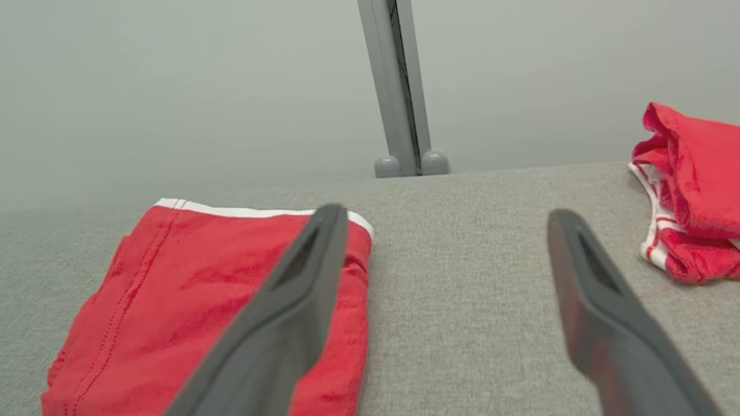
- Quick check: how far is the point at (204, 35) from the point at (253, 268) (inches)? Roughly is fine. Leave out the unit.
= 20
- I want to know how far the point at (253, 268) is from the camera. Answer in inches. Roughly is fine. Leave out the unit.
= 12
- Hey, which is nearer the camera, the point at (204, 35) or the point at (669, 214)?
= point at (669, 214)
